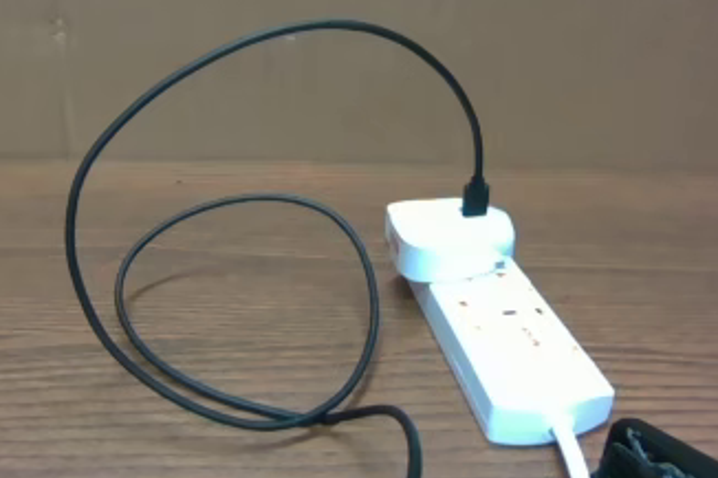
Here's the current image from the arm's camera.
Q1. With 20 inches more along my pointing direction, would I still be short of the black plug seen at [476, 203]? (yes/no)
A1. no

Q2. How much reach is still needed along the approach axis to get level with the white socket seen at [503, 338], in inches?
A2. Something like 9.2 inches.

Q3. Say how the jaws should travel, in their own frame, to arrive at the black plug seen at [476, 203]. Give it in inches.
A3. Go 5.0 inches to the right, 4.2 inches down and 11.9 inches forward.

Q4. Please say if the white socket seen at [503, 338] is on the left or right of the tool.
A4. Should be right.

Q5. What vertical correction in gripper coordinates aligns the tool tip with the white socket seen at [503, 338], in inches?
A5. Go 6.0 inches down.

